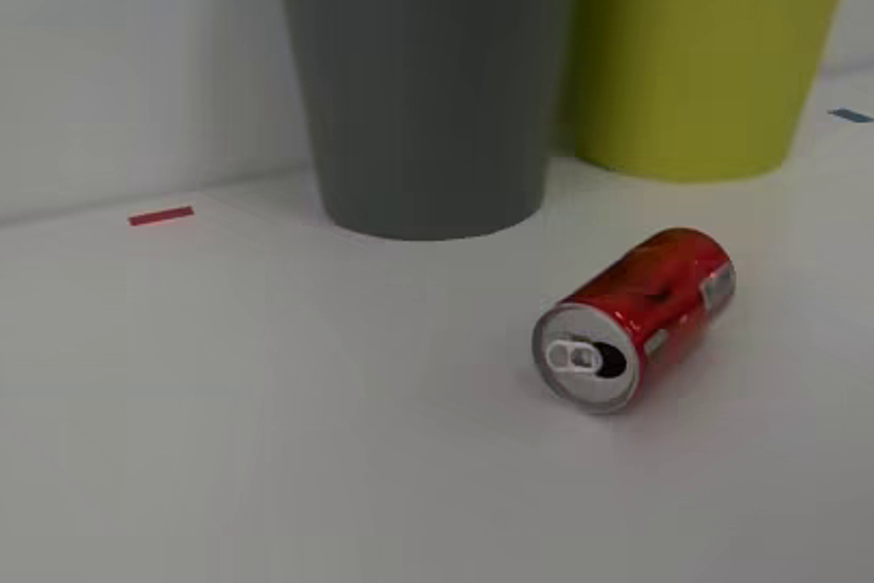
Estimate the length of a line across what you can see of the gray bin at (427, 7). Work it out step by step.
True size ≈ 16.8 cm
Edge pixels: (290, 39), (569, 18)
Size in the image = √((569 − 290)² + (39 − 18)²) = 280 px
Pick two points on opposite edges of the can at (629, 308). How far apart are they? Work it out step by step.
True size ≈ 5.0 cm
Edge pixels: (604, 273), (671, 365)
Size in the image = √((671 − 604)² + (365 − 273)²) = 114 px
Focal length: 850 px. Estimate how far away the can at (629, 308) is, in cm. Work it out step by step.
Depth = focal length × true size ÷ size in the image = 850 × 5.0 ÷ 114 = 37.3 cm
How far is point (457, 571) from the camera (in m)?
0.30
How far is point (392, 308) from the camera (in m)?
0.47
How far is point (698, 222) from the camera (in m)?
0.54
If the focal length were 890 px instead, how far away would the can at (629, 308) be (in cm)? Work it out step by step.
Depth = focal length × true size ÷ size in the image = 890 × 5.0 ÷ 114 = 39.0 cm
